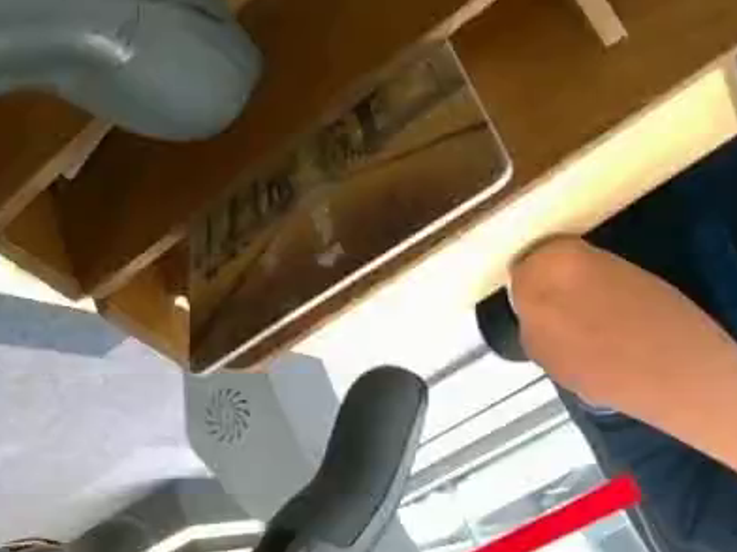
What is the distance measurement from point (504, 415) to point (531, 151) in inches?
135.82

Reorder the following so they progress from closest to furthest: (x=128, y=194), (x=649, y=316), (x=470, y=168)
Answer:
(x=470, y=168) < (x=128, y=194) < (x=649, y=316)

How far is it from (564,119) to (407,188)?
0.148 feet

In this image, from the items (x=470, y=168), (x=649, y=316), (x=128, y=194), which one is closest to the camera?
(x=470, y=168)

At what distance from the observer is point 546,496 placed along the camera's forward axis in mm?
3437

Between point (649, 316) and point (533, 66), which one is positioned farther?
point (649, 316)

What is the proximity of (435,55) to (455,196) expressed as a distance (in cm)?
3.3

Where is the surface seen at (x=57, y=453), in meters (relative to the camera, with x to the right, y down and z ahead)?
(-1.071, 0.612, 2.649)

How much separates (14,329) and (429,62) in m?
1.98

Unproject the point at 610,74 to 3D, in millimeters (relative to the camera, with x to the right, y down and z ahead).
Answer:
(40, -34, 149)

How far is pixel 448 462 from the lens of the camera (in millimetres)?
3537

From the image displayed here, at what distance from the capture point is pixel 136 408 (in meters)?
2.58

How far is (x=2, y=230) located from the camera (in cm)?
14.2

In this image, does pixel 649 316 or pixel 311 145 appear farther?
pixel 649 316

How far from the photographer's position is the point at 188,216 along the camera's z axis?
0.487ft

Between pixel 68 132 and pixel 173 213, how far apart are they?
25 mm

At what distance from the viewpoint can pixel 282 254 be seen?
128mm

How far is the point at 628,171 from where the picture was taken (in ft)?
1.77

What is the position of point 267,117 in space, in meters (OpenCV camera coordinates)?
(-0.018, -0.028, 0.146)

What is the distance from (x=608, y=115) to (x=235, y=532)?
11.276 ft

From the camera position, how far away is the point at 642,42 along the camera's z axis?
0.487 feet

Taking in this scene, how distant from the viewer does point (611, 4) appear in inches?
6.01
